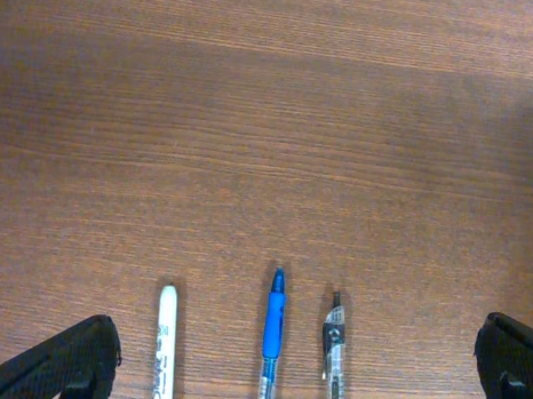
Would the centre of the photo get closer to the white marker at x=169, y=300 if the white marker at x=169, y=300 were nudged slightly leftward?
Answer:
no
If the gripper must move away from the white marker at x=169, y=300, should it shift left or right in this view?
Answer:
right
